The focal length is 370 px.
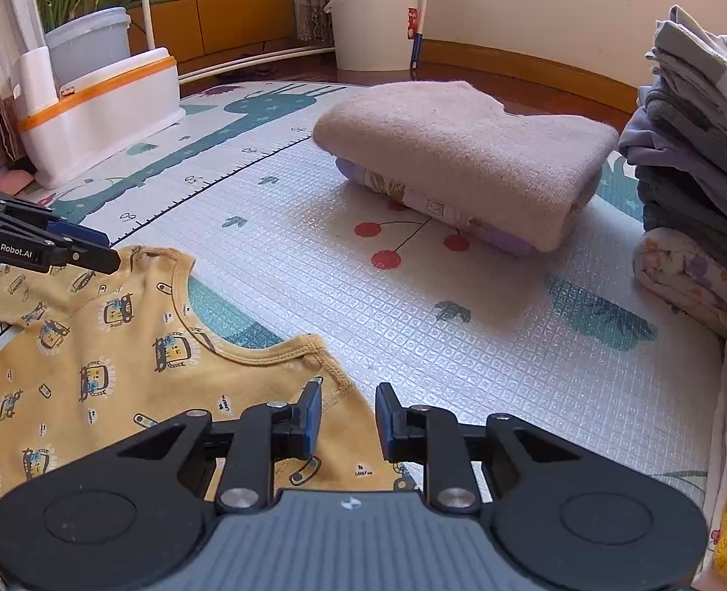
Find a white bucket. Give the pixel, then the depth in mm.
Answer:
(373, 19), 949 mm

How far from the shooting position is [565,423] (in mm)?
182

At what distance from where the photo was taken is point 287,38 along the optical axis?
1472 mm

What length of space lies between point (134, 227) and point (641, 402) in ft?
1.64

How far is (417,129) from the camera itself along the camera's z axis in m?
0.27

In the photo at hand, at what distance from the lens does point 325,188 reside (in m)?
0.39

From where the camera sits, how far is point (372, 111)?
0.31 meters

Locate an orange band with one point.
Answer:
(109, 86)

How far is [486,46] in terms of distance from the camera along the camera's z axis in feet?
3.53

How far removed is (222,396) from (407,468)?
0.11 meters

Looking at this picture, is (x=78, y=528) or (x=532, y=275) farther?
(x=532, y=275)

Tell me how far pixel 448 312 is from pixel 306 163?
294 millimetres

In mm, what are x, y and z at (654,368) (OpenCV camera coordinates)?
(212, 51, 203)

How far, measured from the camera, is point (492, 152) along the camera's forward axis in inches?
9.42

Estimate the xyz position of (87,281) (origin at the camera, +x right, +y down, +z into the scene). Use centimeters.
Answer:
(-26.3, -1.5, 28.1)

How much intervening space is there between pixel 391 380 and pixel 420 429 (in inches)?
4.65

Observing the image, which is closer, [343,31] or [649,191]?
[649,191]

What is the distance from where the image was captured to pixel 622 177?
0.44 metres

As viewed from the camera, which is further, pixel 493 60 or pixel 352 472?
pixel 493 60

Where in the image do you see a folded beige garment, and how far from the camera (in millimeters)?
[462,153], 247 millimeters
